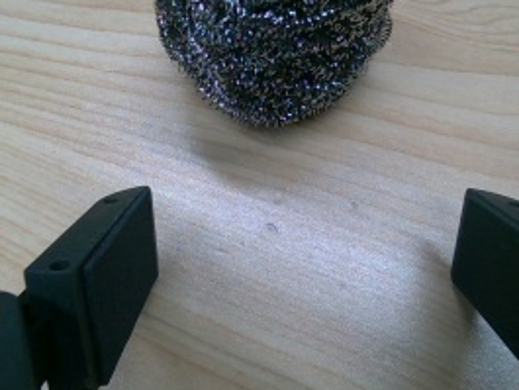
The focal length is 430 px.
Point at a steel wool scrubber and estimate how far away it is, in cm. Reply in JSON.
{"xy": [275, 30], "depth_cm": 9.3}
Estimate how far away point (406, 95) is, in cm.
13.1
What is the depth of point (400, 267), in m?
0.11
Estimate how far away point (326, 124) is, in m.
0.12
